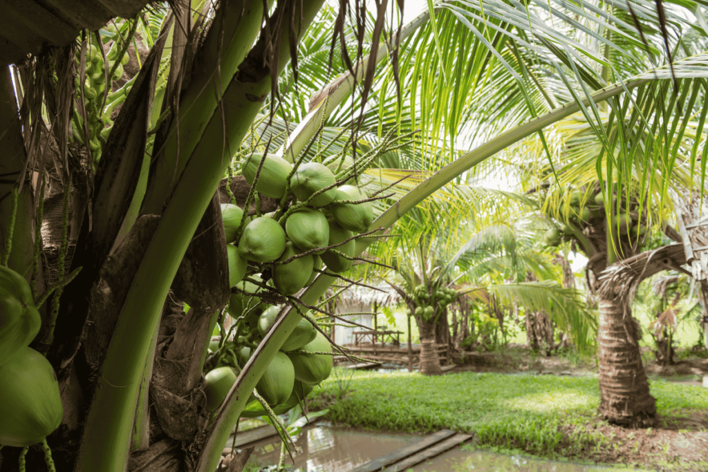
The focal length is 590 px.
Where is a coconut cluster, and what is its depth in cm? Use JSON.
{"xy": [285, 271], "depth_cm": 201.5}
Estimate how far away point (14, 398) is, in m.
1.643
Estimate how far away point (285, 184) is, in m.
2.057
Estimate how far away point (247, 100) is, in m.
1.556
